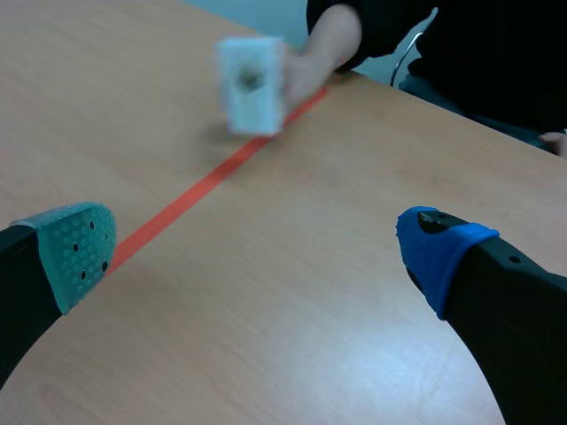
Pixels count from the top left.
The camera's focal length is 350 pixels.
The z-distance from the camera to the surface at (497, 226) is 41.6 cm.
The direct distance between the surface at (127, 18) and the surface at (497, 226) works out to 73.4 cm.
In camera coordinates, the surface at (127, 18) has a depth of 66.4 cm.
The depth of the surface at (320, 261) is 36.0 cm.
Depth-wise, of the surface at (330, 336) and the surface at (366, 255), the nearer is the surface at (330, 336).
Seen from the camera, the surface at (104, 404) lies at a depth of 25.9 cm.
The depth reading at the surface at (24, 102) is 47.4 cm.
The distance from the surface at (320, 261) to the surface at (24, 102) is 46.3 cm.
